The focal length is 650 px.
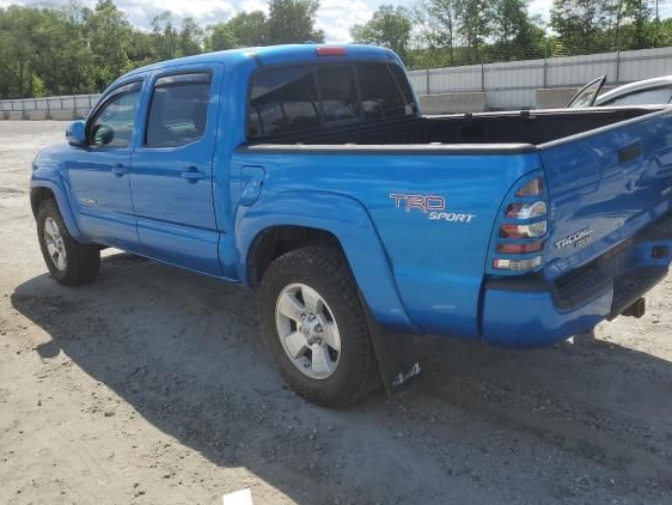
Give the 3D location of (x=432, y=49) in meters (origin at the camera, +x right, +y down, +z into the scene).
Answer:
(10.21, -21.51, 68.50)

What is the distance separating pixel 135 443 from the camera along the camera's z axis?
11.4ft

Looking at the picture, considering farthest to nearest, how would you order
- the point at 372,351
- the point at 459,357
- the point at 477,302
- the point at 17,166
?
the point at 17,166, the point at 459,357, the point at 372,351, the point at 477,302

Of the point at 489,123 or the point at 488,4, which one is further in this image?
the point at 488,4

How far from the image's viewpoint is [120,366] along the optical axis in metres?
4.38

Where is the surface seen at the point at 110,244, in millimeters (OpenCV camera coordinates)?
(-1828, -64, 5284)

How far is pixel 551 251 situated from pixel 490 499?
1.09m

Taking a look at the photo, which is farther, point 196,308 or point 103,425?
point 196,308

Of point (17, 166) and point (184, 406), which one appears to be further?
point (17, 166)

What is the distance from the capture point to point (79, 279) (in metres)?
6.01

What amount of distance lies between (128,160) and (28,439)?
6.63 ft

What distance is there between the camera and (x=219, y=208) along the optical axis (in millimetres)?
3918

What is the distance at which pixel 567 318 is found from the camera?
9.14 feet

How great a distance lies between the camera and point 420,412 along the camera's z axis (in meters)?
3.54

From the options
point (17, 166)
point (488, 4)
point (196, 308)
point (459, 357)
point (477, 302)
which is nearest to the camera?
point (477, 302)

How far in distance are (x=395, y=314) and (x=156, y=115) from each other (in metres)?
2.47

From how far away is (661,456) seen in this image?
118 inches

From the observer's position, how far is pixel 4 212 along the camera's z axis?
32.7 ft

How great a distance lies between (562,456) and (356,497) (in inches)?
38.7

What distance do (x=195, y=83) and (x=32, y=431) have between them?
229 centimetres

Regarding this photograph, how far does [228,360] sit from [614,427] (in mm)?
2360

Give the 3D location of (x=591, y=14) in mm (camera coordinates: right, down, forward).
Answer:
(21672, -20152, 54704)

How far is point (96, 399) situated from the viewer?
3969 millimetres
